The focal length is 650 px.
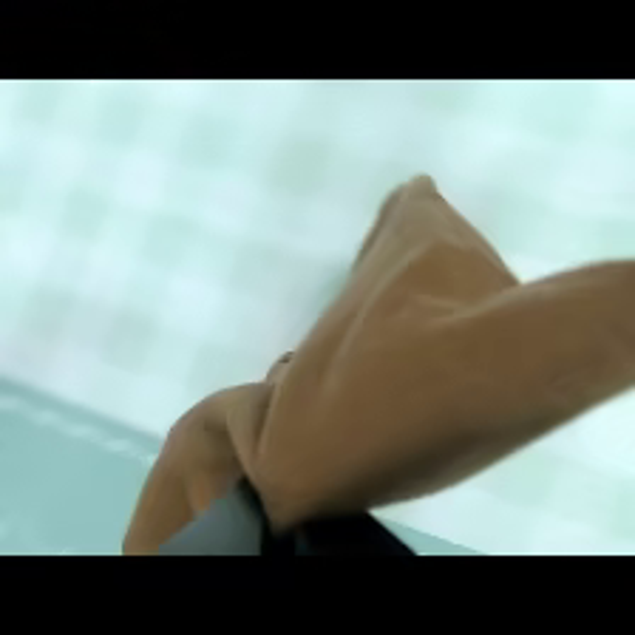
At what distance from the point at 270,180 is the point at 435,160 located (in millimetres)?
123

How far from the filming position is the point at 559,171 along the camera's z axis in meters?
0.452

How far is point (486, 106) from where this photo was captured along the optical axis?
46.5 centimetres

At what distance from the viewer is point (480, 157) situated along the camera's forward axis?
1.528 ft

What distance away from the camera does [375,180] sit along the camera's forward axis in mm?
482

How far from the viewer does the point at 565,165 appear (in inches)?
17.77

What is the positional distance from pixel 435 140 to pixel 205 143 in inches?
6.94

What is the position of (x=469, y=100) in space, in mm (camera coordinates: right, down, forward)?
(139, -181, 468)

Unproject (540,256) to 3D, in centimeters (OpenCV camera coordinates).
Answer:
(18.5, -6.7, 45.4)

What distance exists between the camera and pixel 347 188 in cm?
48.7

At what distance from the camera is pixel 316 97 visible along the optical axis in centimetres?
49.5

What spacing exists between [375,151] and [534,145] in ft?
0.362

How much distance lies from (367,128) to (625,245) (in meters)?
0.198

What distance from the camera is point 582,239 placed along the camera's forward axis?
1.470 feet

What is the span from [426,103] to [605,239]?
0.158 m

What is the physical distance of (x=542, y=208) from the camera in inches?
17.91

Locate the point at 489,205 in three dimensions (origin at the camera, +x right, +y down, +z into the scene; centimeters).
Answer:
(15.2, -10.5, 46.3)

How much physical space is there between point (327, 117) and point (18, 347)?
0.311m
